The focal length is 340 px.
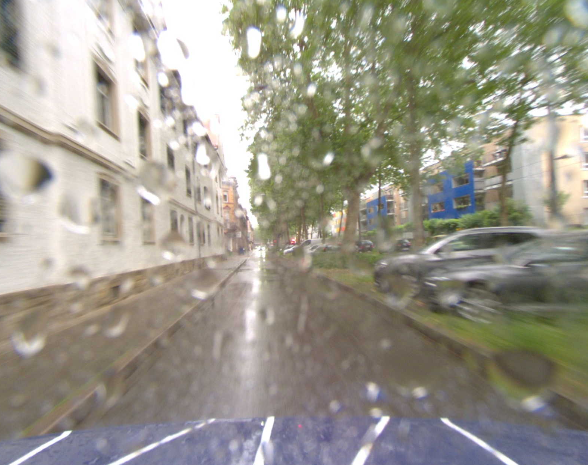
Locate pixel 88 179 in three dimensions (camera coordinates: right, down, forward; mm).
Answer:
(-4878, -1235, 7701)

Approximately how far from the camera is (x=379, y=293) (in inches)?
354

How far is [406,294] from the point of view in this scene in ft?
27.0

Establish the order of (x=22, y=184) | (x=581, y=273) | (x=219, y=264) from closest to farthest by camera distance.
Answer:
(x=581, y=273)
(x=22, y=184)
(x=219, y=264)

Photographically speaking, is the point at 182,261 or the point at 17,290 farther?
the point at 182,261

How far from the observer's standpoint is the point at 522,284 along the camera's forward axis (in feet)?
17.5

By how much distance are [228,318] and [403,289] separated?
13.9ft

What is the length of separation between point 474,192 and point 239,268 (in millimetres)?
32715

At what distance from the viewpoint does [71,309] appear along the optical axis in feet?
21.6

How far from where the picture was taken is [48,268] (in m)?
6.32

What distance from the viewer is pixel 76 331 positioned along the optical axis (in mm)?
6254

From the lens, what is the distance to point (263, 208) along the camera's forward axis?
2024 inches

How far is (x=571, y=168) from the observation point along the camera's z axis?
36006 mm

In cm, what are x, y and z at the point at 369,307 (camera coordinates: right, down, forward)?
(168, 174, 784)

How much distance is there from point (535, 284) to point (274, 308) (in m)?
5.31

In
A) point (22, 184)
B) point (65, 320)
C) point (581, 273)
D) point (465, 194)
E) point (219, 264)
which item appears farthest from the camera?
point (465, 194)

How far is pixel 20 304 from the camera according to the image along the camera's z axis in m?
5.35

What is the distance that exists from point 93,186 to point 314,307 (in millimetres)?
6127

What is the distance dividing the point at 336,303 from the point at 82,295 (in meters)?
5.87

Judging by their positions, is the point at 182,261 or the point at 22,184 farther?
the point at 182,261

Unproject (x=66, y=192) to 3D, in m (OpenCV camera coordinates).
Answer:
(-4.83, -0.84, 6.85)

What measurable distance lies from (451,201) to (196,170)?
37.6m

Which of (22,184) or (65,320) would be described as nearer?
(22,184)
